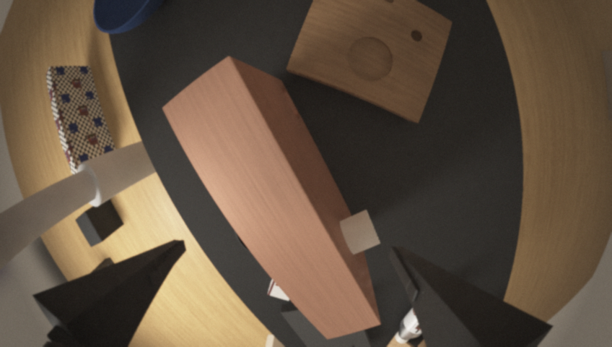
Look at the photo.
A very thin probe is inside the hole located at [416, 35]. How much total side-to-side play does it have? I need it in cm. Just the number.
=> 1.3
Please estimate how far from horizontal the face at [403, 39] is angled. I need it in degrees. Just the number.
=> 0
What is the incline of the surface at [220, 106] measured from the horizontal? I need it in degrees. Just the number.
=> 0
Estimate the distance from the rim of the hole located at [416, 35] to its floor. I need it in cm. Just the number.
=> 1.1
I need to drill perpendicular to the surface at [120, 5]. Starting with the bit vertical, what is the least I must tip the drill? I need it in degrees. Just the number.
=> 41
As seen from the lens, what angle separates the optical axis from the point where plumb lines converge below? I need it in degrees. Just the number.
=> 19
